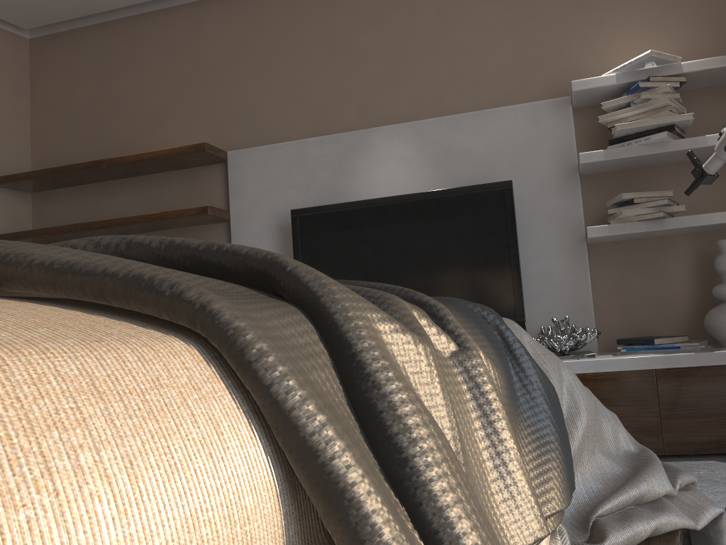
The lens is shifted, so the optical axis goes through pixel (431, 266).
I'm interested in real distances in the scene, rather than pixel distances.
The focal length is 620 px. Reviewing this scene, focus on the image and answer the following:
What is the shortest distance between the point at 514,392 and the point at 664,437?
1.85 m

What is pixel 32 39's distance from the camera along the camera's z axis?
149 inches

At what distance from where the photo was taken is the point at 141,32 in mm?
3598

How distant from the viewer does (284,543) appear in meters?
0.33

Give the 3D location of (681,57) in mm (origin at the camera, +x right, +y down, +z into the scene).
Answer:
(1150, -960, 2866)

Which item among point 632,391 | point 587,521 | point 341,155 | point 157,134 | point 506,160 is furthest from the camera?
point 157,134

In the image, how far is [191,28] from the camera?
352cm

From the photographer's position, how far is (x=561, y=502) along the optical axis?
0.64 metres

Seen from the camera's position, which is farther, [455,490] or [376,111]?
[376,111]

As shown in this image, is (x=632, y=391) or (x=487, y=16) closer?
(x=632, y=391)

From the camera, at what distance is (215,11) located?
3491mm

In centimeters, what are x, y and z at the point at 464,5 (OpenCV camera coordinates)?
(17, -131, 314)

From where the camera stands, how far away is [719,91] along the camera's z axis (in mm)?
2815

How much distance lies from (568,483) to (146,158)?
314 cm

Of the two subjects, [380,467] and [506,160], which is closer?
[380,467]

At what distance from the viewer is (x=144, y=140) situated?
3.53 meters

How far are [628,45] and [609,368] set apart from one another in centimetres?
154

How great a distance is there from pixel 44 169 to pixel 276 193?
51.7 inches

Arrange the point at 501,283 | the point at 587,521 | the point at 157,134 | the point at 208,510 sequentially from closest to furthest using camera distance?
1. the point at 208,510
2. the point at 587,521
3. the point at 501,283
4. the point at 157,134

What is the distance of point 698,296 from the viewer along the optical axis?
109 inches

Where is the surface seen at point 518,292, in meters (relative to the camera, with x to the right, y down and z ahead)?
(0.39, 0.11, 2.77)

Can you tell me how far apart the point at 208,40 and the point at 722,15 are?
2653 mm

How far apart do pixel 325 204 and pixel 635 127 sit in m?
1.54
